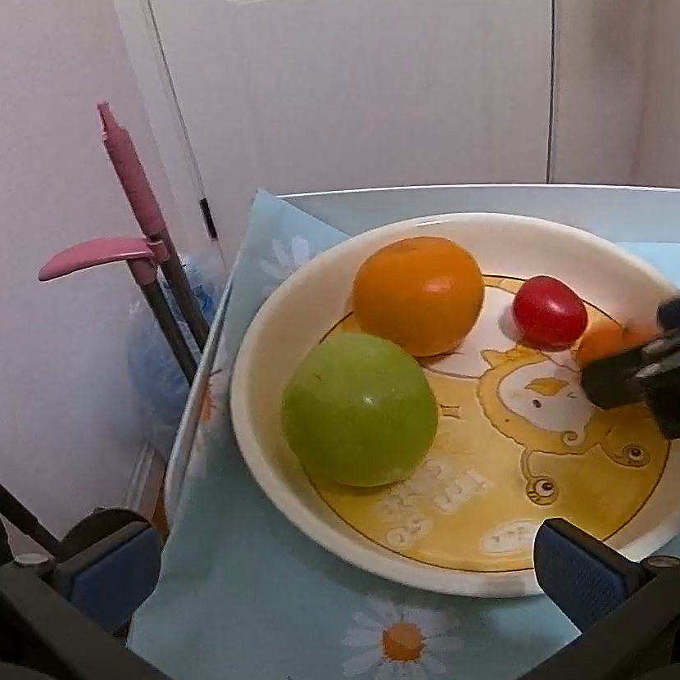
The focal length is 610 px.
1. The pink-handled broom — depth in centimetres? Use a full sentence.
Along the camera's viewing axis, the pink-handled broom is 42.5 cm out.
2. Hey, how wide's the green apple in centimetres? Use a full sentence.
Width-wise, the green apple comes in at 5.7 cm.
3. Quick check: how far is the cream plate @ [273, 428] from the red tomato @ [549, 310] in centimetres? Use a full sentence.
Between the cream plate and the red tomato, the distance is 12.9 cm.
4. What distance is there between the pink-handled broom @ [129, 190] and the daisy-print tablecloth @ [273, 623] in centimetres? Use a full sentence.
Measured point to point, the pink-handled broom and the daisy-print tablecloth are 35.0 cm apart.
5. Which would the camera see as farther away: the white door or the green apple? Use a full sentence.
Between the white door and the green apple, the object deeper in the scene is the white door.
